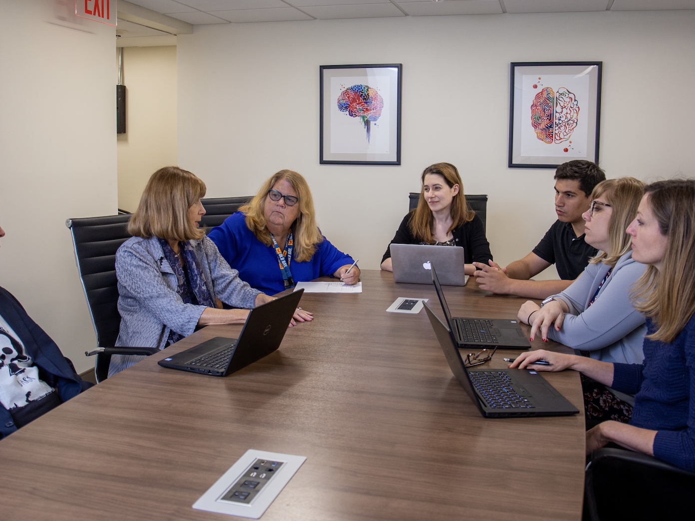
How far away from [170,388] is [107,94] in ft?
9.81

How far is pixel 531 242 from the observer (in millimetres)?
4768

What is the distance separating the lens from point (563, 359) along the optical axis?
191 centimetres

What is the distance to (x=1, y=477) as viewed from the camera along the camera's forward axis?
48.5 inches

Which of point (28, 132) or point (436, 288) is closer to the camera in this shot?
point (436, 288)

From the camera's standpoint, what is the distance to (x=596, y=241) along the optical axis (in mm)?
2472

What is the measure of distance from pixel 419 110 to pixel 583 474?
3.87m

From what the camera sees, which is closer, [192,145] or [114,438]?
[114,438]

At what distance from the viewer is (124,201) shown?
6424 millimetres

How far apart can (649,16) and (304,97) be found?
96.0 inches

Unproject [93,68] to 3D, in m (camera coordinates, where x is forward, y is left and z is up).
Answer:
(4.06, 1.55, 1.17)

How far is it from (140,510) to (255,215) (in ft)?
7.24

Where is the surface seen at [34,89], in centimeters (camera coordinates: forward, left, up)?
(364, 171, 94)

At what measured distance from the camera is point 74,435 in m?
1.42

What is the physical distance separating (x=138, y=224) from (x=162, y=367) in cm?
84

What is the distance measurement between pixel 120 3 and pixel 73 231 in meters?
2.28

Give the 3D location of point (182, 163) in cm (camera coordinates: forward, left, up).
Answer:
(538, 133, 78)

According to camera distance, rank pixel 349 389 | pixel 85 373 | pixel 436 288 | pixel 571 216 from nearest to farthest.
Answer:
pixel 349 389 → pixel 436 288 → pixel 571 216 → pixel 85 373

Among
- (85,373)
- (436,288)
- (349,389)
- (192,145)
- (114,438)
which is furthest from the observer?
(192,145)

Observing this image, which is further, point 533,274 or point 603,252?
point 533,274

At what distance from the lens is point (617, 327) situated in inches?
80.0

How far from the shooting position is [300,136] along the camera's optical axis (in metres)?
5.12

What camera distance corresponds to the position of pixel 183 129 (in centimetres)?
533
